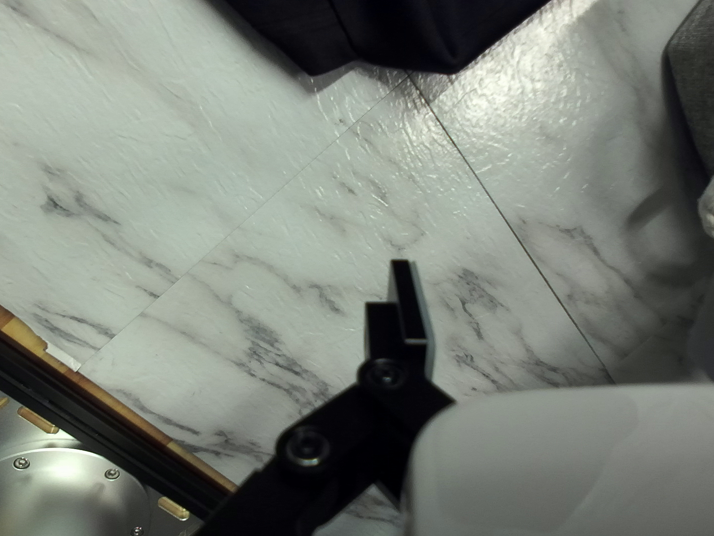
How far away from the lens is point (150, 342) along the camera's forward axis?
13.05 inches

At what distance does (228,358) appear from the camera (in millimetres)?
351

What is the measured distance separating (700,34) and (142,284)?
0.392 metres

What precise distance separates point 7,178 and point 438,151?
252 mm

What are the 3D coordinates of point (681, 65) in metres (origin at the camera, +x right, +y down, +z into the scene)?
(0.217, -0.135, 0.357)

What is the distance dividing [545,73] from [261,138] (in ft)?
0.620

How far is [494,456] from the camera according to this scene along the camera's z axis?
0.071 metres

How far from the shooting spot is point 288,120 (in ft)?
1.011

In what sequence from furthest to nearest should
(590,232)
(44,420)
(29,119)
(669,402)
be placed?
(590,232), (44,420), (29,119), (669,402)

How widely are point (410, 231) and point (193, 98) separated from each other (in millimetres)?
160

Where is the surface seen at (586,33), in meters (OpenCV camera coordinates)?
(0.147, -0.151, 0.341)

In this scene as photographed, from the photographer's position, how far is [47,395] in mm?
318

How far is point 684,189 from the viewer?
0.406m

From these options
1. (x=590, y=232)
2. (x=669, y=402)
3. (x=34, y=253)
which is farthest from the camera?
(x=590, y=232)

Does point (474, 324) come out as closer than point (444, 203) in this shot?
No

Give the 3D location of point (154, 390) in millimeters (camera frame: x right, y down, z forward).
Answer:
(-135, 82, 344)

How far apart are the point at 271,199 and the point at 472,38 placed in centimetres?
14.9

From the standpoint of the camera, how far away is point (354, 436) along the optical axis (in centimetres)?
9.8

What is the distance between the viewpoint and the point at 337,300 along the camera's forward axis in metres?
0.358

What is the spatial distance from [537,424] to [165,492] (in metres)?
0.360

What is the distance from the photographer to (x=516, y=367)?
423 mm

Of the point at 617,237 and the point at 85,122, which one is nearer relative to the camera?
the point at 85,122

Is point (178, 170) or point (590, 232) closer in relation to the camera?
point (178, 170)
